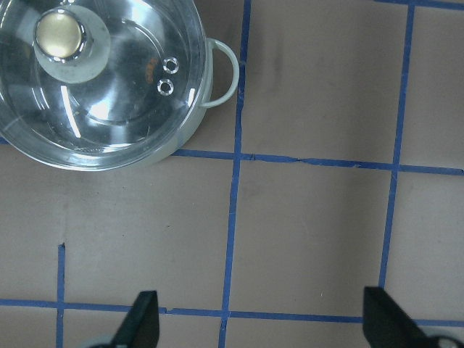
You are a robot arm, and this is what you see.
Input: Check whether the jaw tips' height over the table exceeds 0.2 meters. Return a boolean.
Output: True
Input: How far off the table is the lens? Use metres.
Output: 0.490 meters
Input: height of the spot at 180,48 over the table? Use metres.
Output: 0.118 meters
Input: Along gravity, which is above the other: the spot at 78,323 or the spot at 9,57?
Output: The spot at 9,57
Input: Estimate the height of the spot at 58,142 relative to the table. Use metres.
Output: 0.125 meters
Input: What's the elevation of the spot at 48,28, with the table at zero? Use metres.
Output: 0.195 meters
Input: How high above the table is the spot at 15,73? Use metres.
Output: 0.112 meters
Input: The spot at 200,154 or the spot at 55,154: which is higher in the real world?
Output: The spot at 55,154
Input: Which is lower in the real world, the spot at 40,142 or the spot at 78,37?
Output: The spot at 40,142
